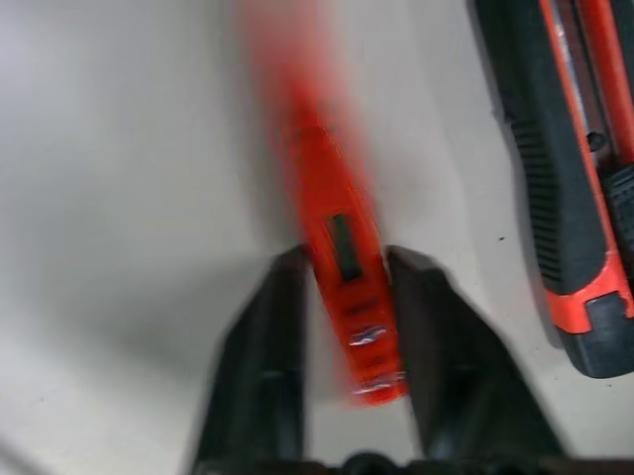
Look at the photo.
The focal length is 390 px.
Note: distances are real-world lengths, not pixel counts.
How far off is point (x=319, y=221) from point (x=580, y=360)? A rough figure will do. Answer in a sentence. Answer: The direct distance between point (x=580, y=360) and point (x=319, y=221) works out to 3 inches.
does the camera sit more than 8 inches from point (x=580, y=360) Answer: no
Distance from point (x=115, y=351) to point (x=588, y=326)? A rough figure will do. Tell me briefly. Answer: From point (x=588, y=326) to point (x=115, y=351) it is 5 inches.
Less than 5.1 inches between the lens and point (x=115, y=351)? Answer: yes
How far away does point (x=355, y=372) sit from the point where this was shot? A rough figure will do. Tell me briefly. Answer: The camera sees point (x=355, y=372) at a depth of 4 inches.
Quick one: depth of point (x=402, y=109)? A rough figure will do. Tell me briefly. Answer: The distance from the camera to point (x=402, y=109) is 4 inches.
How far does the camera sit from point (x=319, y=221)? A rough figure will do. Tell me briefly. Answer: In camera coordinates, point (x=319, y=221) has a depth of 3 inches.
